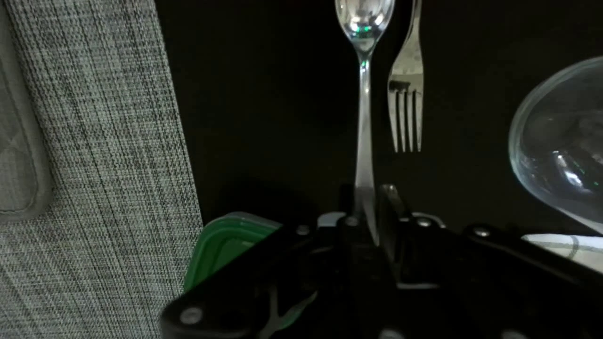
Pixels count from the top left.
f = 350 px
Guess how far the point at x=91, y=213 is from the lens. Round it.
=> The depth is 26cm.
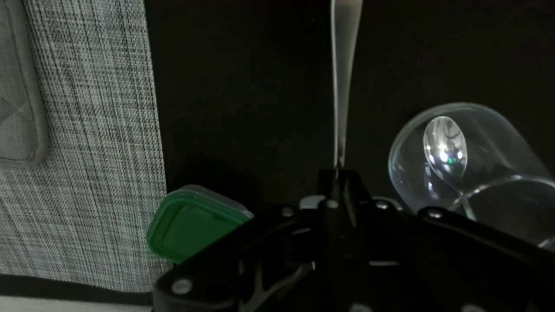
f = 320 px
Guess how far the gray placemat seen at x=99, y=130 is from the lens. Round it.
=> The depth is 28cm.
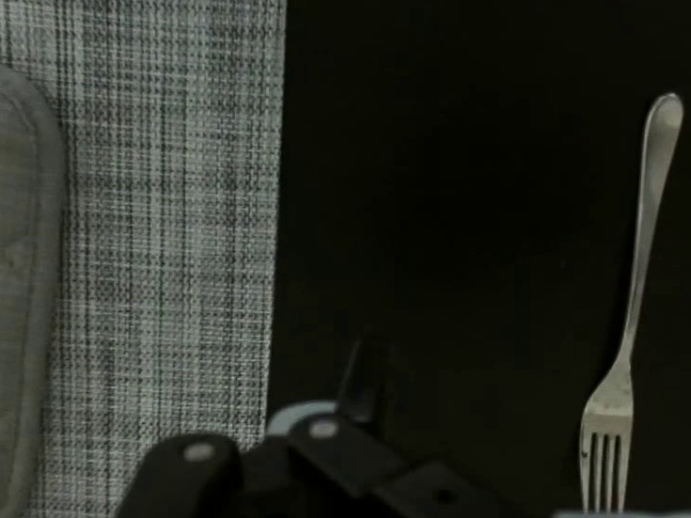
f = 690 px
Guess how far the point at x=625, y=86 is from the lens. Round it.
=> The depth is 26cm.
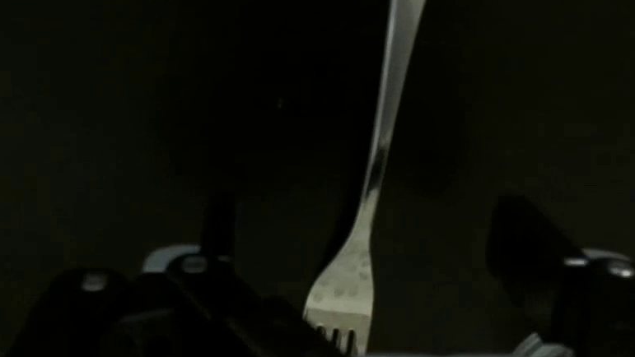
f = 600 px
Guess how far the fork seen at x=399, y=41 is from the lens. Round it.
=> The depth is 18cm.
